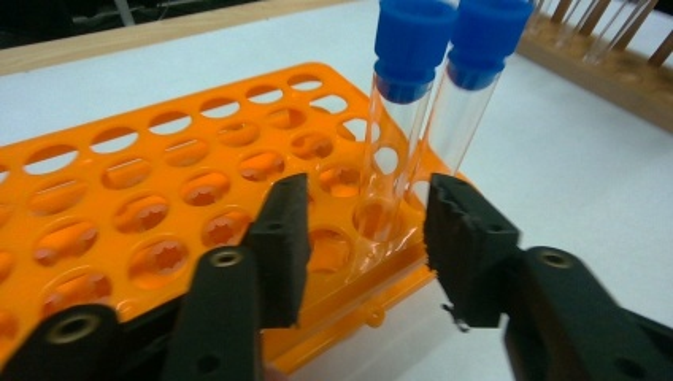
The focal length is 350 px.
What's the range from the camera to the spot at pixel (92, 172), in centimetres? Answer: 12.8 centimeters.
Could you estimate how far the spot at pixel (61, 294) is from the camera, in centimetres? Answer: 9.8 centimeters.
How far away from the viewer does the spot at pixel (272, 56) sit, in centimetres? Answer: 28.9 centimeters.
